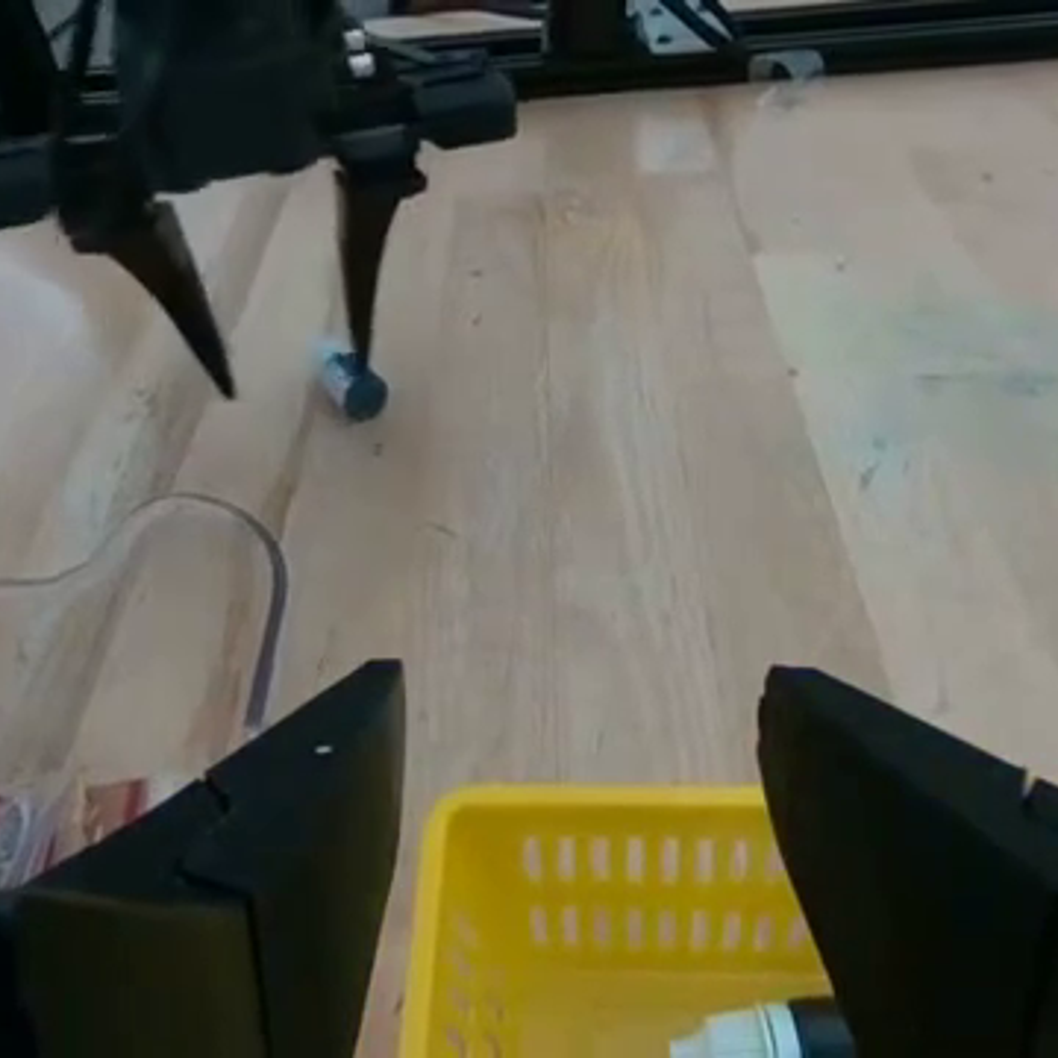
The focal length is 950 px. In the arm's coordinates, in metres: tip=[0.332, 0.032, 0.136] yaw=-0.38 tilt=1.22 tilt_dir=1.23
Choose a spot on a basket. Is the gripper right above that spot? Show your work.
Basket: pixel (659, 880)
Where the gripper would land: below the image
Gap right in the image: about 0.014 m
Gap up in the image: about 0.033 m
Image right, in the arm's axes = (cos(yaw), sin(yaw)) = (cos(-0.38), sin(-0.38)) = (0.929, -0.371)
Image up, in the arm's axes = (-sin(yaw), cos(yaw)) = (0.371, 0.929)
Move = gap right * image right + gap up * image up = 0.014 * (0.929, -0.371) + 0.033 * (0.371, 0.929) = (0.025, 0.025) m
Goal = tip + move = (0.332, 0.032) + (0.025, 0.025) = (0.357, 0.057) m
Distance to move = sqrt(0.025^2 + 0.025^2) = 0.035 m
Lined up (within 0.02 m)? 0.035 >= 0.02, so no
